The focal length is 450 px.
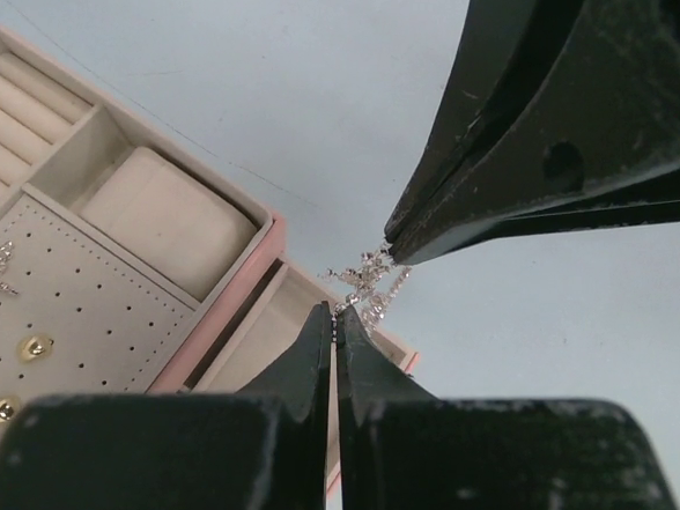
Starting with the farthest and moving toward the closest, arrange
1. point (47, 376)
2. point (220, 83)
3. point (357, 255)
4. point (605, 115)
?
point (220, 83) → point (357, 255) → point (47, 376) → point (605, 115)

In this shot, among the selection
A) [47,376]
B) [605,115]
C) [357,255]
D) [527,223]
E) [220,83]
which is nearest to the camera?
[605,115]

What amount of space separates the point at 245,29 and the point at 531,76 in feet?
0.972

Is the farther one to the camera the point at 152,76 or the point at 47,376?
the point at 152,76

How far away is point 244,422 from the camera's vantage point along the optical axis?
34 mm

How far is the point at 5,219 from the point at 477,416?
8.95 inches

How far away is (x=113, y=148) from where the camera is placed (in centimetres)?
23.3

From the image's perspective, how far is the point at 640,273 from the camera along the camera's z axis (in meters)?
0.305

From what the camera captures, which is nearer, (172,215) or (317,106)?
(172,215)

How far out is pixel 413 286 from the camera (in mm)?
284

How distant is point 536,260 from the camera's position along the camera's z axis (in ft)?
0.979

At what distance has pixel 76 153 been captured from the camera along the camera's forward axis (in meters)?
0.214

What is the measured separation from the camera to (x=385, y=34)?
33.1cm

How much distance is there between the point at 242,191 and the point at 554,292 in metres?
0.213

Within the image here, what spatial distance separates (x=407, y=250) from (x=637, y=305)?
0.252m

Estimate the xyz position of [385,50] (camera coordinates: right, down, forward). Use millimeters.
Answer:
(33, -148, 327)

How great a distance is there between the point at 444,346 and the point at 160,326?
0.167m

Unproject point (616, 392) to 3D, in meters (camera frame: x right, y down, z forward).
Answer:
(0.175, 0.087, 0.282)

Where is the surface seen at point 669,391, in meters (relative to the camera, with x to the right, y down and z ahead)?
(0.211, 0.088, 0.286)

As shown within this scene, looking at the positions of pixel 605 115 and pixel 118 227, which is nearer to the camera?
pixel 605 115

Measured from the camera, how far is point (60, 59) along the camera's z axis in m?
0.297

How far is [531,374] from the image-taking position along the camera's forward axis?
0.914 ft

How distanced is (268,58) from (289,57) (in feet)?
0.048
